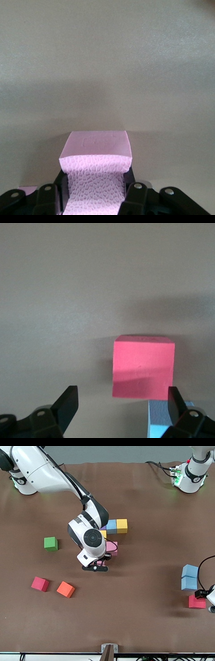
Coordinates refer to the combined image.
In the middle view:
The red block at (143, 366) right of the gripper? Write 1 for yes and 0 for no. 1
